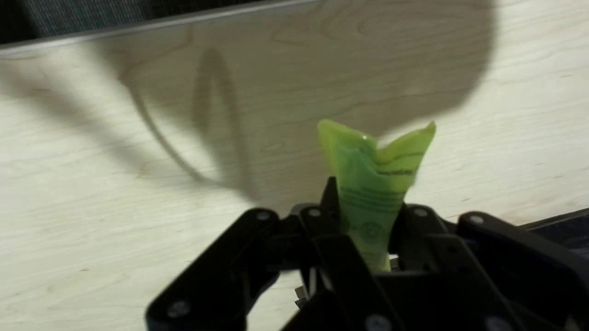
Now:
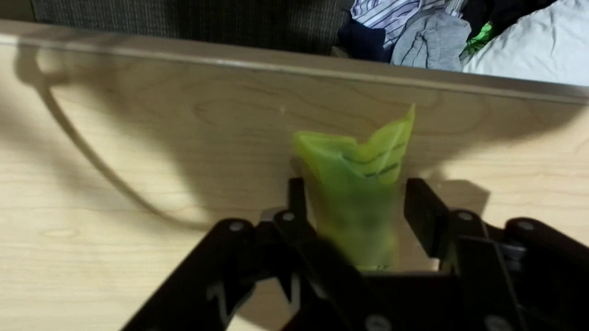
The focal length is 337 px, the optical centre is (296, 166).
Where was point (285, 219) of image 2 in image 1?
on the gripper
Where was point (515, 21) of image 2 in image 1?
out of view
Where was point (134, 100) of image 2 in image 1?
[321, 30]
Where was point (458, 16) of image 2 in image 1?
out of view
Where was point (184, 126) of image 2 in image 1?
[351, 42]
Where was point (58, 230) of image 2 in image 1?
[271, 145]
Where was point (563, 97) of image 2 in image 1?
out of view
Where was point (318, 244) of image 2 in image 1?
on the gripper
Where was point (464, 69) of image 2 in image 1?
out of view
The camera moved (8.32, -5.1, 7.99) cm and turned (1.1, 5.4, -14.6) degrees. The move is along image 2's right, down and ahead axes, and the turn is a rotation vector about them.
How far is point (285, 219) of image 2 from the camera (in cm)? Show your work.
Match in image 1: it moves with the camera, so can't triangulate
Depth by eye ≈ 12.4 cm
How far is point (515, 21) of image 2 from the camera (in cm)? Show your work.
Match in image 1: out of view, so can't triangulate
Depth by eye ≈ 70.4 cm
